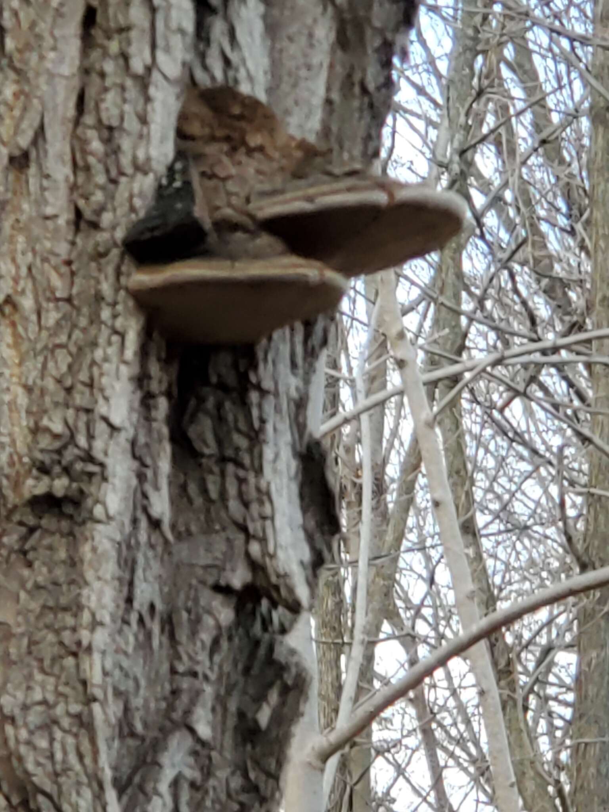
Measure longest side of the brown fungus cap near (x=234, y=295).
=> Maybe 14.0 centimetres.
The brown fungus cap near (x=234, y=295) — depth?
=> The brown fungus cap near (x=234, y=295) sits about 119.6 centimetres away.
